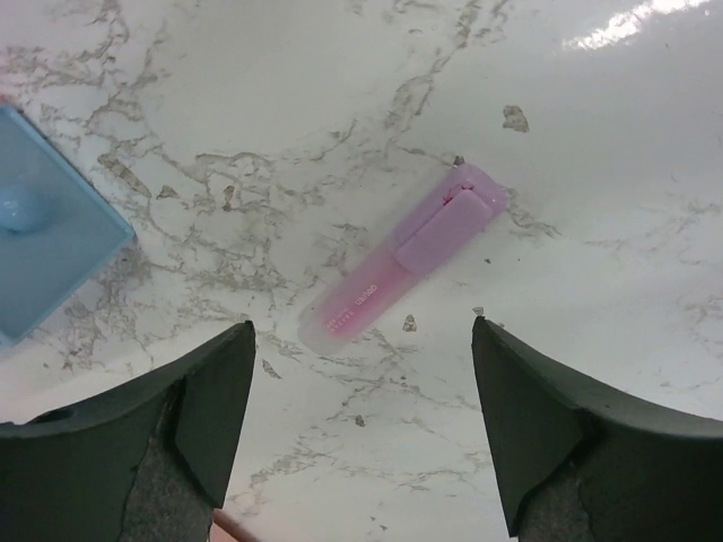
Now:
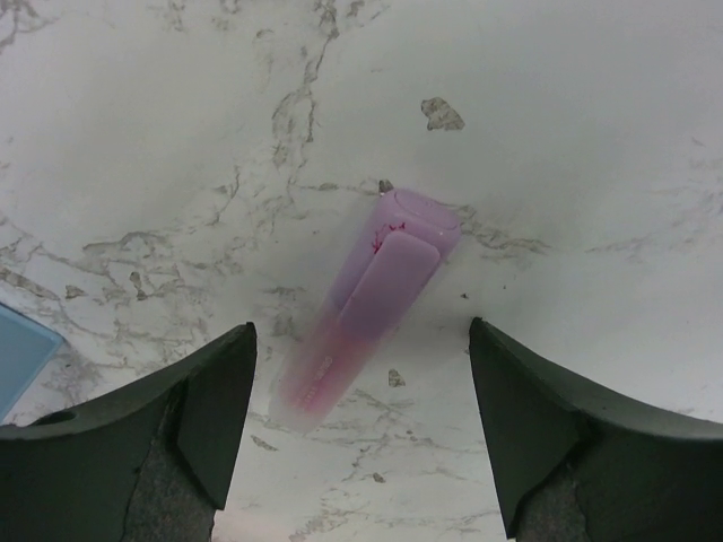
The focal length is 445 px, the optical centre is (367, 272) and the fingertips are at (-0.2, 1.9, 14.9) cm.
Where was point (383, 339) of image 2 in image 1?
[416, 285]
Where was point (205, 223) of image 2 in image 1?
[310, 157]
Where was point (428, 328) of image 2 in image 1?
[452, 283]
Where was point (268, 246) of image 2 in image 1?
[352, 188]
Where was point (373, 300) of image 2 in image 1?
[429, 243]
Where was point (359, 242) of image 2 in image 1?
[427, 198]
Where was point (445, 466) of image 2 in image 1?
[421, 417]
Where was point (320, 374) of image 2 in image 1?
[361, 299]
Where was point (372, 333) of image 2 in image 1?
[419, 270]
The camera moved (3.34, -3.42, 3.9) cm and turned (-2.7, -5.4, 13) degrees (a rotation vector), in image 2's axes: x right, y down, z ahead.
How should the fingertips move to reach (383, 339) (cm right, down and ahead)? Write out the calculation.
Same point in image 1: (416, 285)
Lens distortion: small
Without the rotation = (416, 285) rotated by (2.7, 5.4, -13) degrees = (458, 248)
Parallax in y = 248 - 339 = -91 px
Pixels from centre = 248 - 272 = -24 px
Depth = (focal length * move down - pixels from centre * move ahead) / parallax = (445 * (-3.42) - (-24) * 3.9) / (-91) = (-1521.9 - (-93.6)) / (-91) = -1428.3 / (-91) = 15.7 cm
Right of the camera = (x - centre x) * depth / focal length = (383 - 367) * 15.7 / 445 = 0.6 cm
Down from the camera = (y - centre y) * depth / focal length = (339 - 272) * 15.7 / 445 = 2.4 cm
From the fingertips = (right, down, depth) - fingertips = (0.6, 2.4, 15.7) - (-0.2, 1.9, 14.9) = (0.8, 0.5, 0.8) cm
Between the fingers? yes
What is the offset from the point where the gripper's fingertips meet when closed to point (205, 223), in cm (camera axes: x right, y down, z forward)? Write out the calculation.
Same point in image 1: (310, 157)
Lens distortion: small
Without the rotation = (310, 157) rotated by (2.7, 5.4, -13) degrees = (325, 147)
Parallax in x = 325 - 205 = 120 px
Pixels from centre = 325 - 367 = -42 px
Depth = (focal length * move right - pixels from centre * move ahead) / parallax = (445 * 3.34 - (-42) * 3.9) / 120 = (1486.3 - (-163.8)) / 120 = 1650.1 / 120 = 13.8 cm
Right of the camera = (x - centre x) * depth / focal length = (205 - 367) * 13.8 / 445 = -5.0 cm
Down from the camera = (y - centre y) * depth / focal length = (223 - 272) * 13.8 / 445 = -1.5 cm
From the fingertips = (right, down, depth) - fingertips = (-5.0, -1.5, 13.8) - (-0.2, 1.9, 14.9) = (-4.8, -3.4, -1.1) cm
Between the fingers? no
